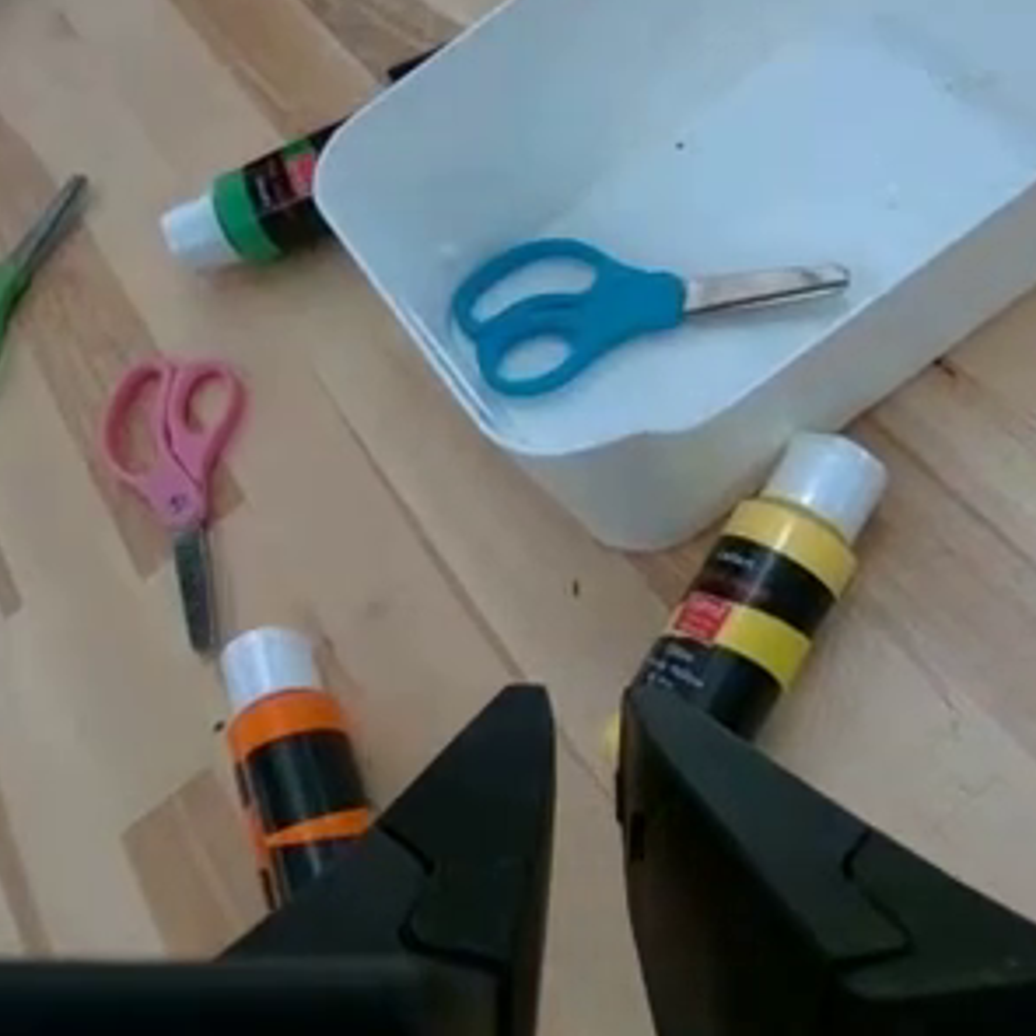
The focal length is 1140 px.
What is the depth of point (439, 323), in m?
0.370
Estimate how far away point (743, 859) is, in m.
0.070
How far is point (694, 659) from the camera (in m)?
0.276
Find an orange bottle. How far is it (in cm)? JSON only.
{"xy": [288, 761], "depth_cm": 30.7}
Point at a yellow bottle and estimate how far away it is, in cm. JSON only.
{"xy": [768, 586], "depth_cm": 27.8}
